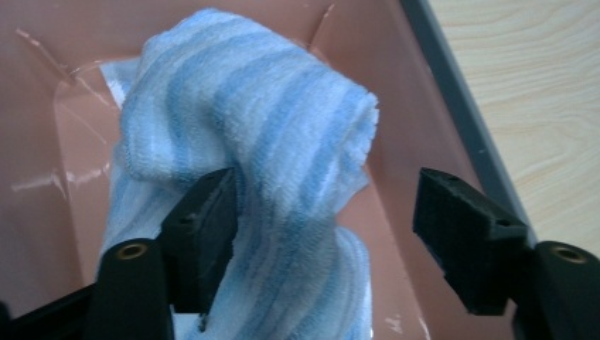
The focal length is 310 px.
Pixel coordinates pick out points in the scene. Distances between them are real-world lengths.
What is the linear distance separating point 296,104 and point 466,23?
0.257 metres

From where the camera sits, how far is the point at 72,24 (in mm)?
154

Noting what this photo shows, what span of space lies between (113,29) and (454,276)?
0.645 feet

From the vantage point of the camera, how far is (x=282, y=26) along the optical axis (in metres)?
0.209

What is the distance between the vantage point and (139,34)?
6.93 inches

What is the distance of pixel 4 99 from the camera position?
0.447ft

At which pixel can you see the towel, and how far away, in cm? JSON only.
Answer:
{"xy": [262, 142], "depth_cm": 10.4}

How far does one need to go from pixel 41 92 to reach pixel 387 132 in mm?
198

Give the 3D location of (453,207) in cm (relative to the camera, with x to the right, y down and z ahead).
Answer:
(4.0, 1.0, 8.0)

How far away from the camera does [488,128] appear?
25.3 cm

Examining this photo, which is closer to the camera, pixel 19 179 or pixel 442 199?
pixel 442 199

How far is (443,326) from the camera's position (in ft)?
0.603

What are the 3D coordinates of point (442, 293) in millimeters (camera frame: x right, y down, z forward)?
(85, 74, 182)

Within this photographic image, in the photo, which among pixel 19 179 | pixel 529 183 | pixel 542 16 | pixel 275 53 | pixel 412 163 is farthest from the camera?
pixel 542 16

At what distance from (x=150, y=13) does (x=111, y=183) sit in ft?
0.311

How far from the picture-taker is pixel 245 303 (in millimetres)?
100

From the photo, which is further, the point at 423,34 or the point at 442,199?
the point at 423,34

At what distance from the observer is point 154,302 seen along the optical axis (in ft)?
0.164
